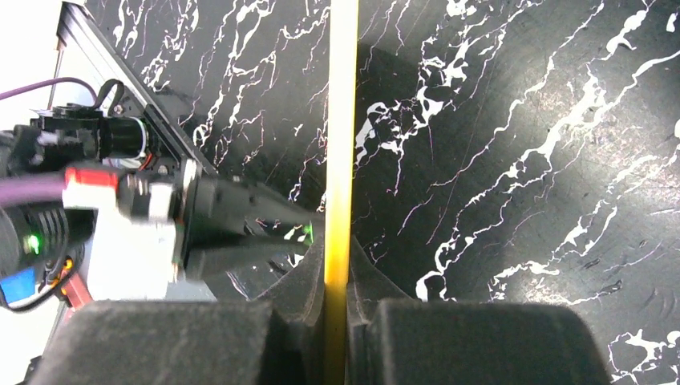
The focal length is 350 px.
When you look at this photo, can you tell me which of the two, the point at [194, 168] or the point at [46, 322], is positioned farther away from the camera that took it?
The point at [46, 322].
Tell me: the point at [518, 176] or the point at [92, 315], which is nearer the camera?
The point at [92, 315].
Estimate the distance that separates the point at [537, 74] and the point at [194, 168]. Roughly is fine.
About 10 inches.
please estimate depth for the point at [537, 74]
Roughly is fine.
About 10 inches.
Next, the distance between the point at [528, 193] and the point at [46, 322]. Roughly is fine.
About 42 inches.
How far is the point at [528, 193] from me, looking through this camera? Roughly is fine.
About 11 inches.
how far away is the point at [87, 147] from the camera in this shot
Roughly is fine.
About 12 inches.
